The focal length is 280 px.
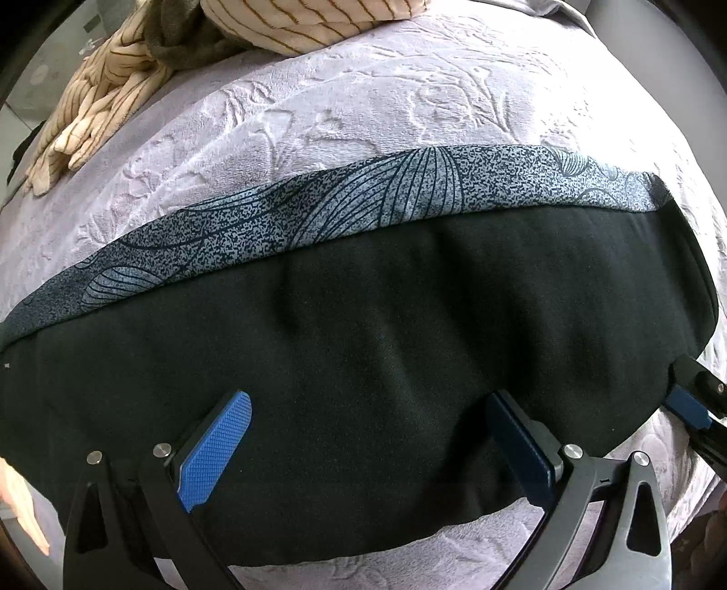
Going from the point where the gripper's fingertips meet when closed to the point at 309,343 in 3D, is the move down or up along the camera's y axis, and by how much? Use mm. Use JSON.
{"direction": "up", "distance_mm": 21}

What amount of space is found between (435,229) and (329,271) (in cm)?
4.9

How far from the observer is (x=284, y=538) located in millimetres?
83

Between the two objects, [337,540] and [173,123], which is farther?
[173,123]

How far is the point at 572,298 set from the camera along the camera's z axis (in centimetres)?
10.2

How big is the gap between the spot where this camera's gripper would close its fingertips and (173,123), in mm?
230

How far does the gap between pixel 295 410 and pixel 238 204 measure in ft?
0.312

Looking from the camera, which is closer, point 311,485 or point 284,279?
point 311,485

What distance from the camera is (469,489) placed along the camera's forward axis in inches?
3.45

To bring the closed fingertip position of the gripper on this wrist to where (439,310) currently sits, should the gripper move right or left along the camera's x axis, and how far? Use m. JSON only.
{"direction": "right", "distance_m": 0.029}

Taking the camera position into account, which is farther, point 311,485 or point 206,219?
point 206,219

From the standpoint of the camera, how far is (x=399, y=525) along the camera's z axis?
0.276 ft

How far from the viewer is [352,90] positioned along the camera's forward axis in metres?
0.128

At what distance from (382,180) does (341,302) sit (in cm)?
5.5

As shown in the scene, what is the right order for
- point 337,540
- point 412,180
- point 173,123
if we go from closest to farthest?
point 337,540, point 412,180, point 173,123

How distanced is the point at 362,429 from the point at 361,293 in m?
0.053

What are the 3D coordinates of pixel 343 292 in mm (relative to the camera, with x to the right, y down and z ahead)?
(-9, -7, 112)

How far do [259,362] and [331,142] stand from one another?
0.108 meters

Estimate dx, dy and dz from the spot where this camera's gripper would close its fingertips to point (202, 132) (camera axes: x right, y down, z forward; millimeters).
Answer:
(-109, -153, 5)

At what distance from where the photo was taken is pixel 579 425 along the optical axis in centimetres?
8.5

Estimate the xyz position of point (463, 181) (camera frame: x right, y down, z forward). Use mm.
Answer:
(43, -57, 110)

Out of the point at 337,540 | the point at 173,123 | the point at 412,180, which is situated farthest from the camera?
the point at 173,123

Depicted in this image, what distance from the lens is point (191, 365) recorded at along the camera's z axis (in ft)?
0.356

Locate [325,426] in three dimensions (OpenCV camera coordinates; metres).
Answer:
(-0.015, 0.045, 0.099)

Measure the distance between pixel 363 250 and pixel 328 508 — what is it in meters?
0.107

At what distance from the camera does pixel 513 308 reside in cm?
10.1

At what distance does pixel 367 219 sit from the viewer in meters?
0.115
